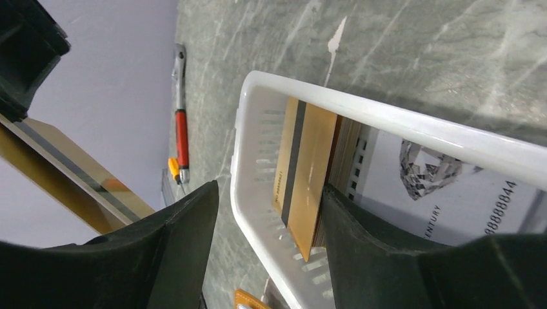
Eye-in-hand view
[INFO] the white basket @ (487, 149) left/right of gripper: Right
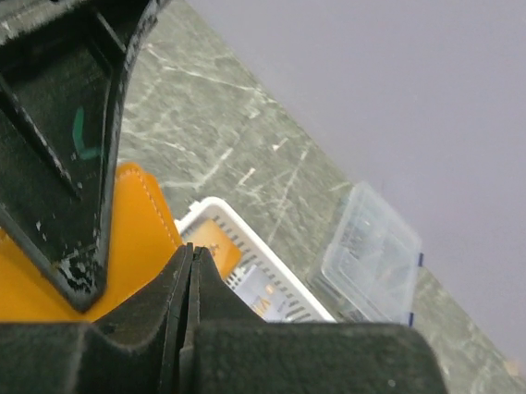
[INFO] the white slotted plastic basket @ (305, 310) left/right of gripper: Right
